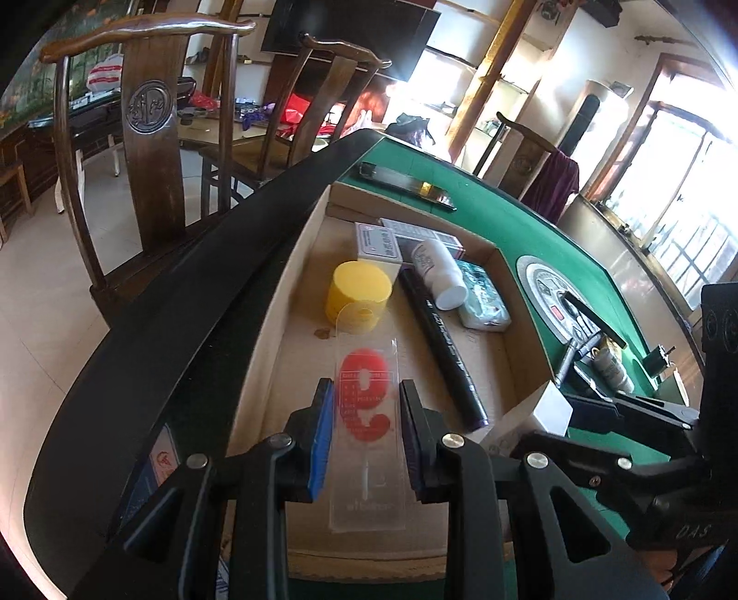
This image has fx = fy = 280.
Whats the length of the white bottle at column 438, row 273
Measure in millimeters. I make the white bottle at column 438, row 273 about 65 millimeters.
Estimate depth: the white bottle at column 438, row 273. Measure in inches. 8.6 inches, roughly.
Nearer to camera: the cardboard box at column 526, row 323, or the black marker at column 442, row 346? It's the black marker.
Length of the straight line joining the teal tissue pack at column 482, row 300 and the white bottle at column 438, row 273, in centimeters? 5.0 centimeters or so.
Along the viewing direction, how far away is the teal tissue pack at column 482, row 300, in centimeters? Maybe 23.1 centimeters.
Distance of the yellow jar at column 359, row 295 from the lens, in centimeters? It's about 16.7 centimeters away.
